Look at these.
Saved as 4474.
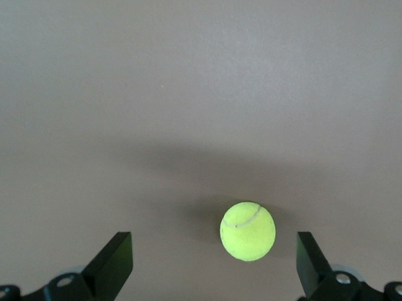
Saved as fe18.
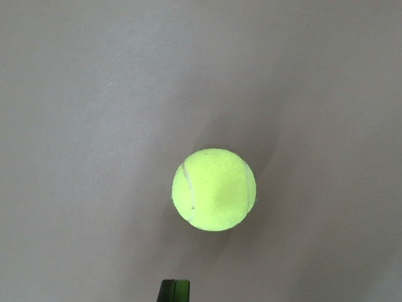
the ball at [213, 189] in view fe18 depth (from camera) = 8in
